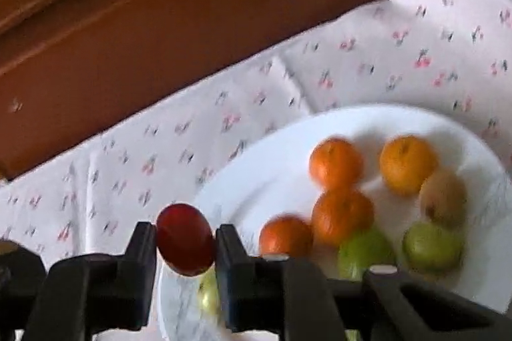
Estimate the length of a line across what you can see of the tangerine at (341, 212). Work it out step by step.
Physical size ~ 3.3 cm
Edge pixels: (312, 228), (369, 198)
Size in pixels = sqrt((369 - 312)**2 + (228 - 198)**2) = 64 px
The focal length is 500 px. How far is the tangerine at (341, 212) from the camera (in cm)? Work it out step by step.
Distance = focal length * physical size / size in pixels = 500 * 3.3 / 64 = 25.8 cm
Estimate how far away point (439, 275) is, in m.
0.20
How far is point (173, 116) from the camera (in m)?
0.42
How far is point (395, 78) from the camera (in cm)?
33.2
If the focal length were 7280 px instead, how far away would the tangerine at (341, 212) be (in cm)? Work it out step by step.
Distance = focal length * physical size / size in pixels = 7280 * 3.3 / 64 = 375.4 cm
